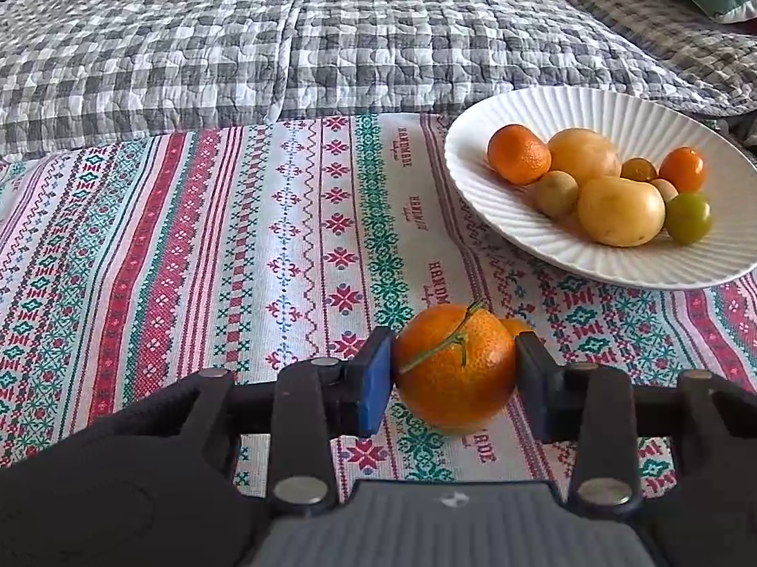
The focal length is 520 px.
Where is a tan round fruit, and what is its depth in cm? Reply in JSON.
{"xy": [617, 213], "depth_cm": 26.9}
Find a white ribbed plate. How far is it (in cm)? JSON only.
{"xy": [643, 128], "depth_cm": 36.8}
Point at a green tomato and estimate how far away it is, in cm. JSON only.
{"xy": [686, 213], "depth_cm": 27.1}
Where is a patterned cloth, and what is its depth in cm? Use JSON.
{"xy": [79, 281], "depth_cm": 23.7}
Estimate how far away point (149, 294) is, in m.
0.24
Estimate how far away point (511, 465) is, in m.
0.20
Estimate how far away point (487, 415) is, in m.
0.14
